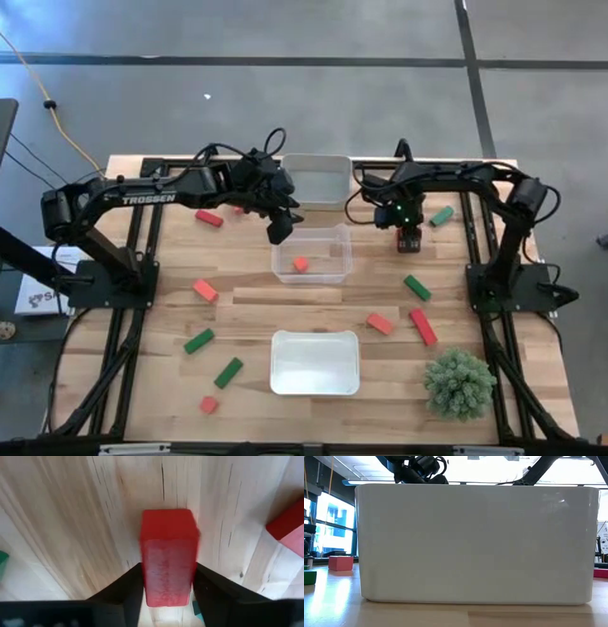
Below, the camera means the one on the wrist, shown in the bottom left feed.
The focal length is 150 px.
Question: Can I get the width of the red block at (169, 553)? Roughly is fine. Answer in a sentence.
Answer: I'd say 3 centimetres.

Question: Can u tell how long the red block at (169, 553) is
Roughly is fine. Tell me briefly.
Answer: Best guess, 7 centimetres.

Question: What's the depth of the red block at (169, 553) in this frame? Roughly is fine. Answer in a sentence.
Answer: It's 8 centimetres away.

